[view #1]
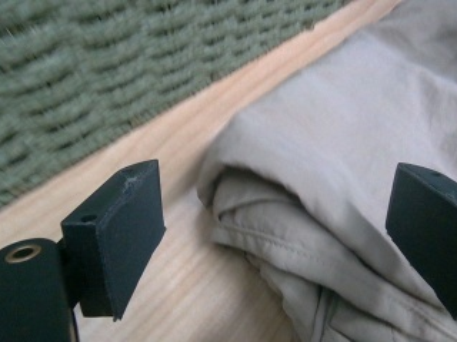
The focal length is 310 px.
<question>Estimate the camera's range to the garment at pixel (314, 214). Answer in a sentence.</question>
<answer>The garment at pixel (314, 214) is at a depth of 10.3 cm.</answer>
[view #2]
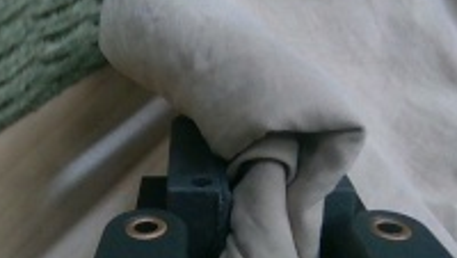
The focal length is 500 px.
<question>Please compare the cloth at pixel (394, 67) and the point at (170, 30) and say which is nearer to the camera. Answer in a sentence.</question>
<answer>Checking the cloth at pixel (394, 67) against the point at (170, 30), the one with less depth is the point at (170, 30).</answer>
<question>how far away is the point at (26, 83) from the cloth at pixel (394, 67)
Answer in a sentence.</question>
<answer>From the cloth at pixel (394, 67) to the point at (26, 83) it is 12.9 cm.</answer>
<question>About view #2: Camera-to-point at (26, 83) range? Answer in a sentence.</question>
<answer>The estimated depth of the point at (26, 83) from the camera is 16.4 cm.</answer>
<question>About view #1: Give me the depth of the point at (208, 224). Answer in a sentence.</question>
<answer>Seen from the camera, the point at (208, 224) lies at a depth of 14.0 cm.</answer>
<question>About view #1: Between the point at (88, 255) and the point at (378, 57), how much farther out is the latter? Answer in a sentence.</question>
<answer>The range offset of the point at (378, 57) beyond the point at (88, 255) is 12.7 cm.</answer>
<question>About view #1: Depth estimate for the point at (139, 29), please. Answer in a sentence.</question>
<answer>From where the picture was taken, the point at (139, 29) is about 12.4 cm away.</answer>
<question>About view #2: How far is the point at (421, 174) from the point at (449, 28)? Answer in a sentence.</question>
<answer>In the real scene, the point at (421, 174) and the point at (449, 28) are separated by 5.8 cm, point to point.</answer>
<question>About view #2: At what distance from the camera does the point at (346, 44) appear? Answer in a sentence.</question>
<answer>The point at (346, 44) lies at roughly 17.1 cm from the camera.</answer>
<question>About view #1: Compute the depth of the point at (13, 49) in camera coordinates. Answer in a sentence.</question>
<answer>The distance between the lens and the point at (13, 49) is 9.7 cm.</answer>
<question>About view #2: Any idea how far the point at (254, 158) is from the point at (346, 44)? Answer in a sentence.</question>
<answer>Measured point to point, the point at (254, 158) and the point at (346, 44) are 9.6 cm apart.</answer>
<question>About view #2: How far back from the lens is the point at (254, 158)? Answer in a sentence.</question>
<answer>The distance from the camera to the point at (254, 158) is 8.9 cm.</answer>
